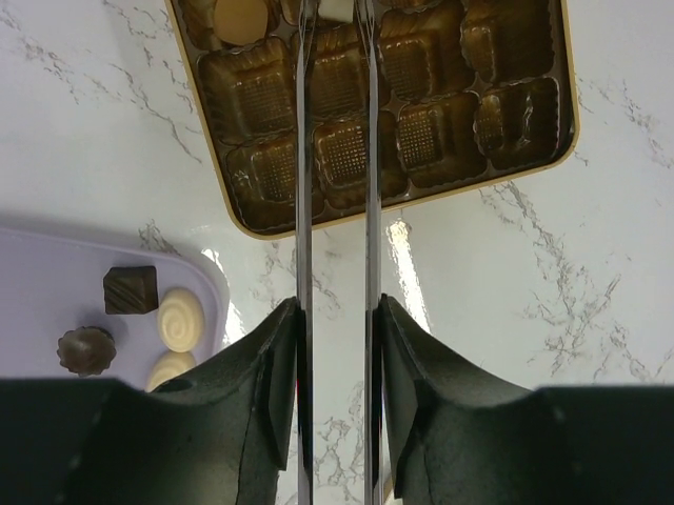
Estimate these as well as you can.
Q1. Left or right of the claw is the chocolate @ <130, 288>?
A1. Left

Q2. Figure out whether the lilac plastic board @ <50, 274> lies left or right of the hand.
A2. Left

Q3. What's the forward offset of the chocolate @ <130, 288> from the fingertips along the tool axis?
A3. ~2.2 inches

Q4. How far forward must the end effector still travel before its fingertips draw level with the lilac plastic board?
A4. ~2.5 inches

